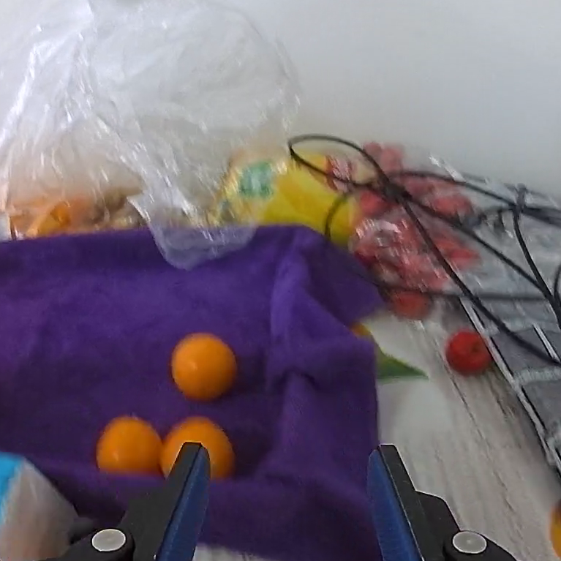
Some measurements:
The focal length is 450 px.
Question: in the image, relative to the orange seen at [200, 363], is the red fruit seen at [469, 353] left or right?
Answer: right

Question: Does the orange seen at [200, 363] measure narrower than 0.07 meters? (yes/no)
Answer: yes

